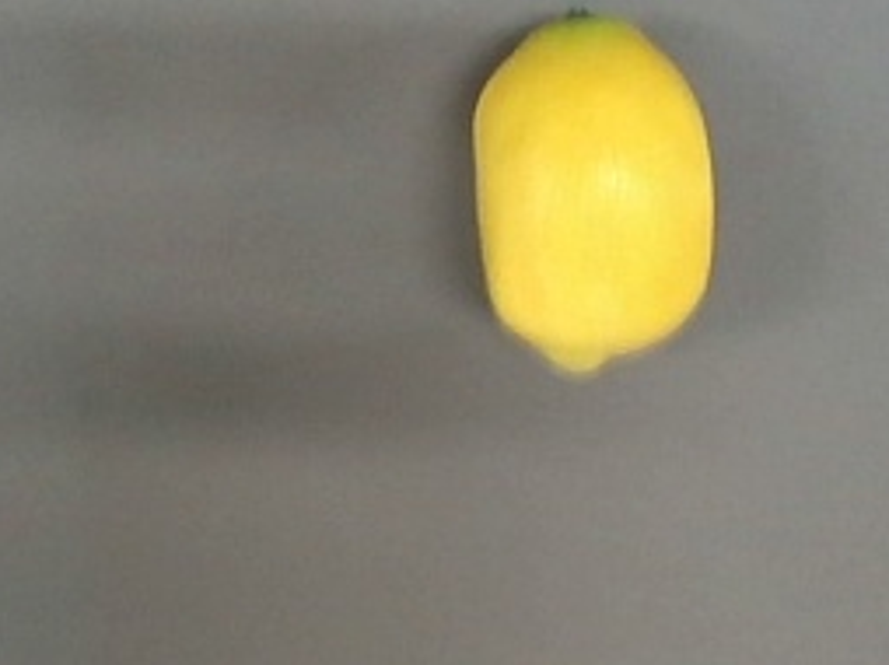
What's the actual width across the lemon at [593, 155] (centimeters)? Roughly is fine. 6 centimeters
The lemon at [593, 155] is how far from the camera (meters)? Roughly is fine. 0.31 meters
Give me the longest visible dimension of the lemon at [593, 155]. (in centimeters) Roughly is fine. 9 centimeters
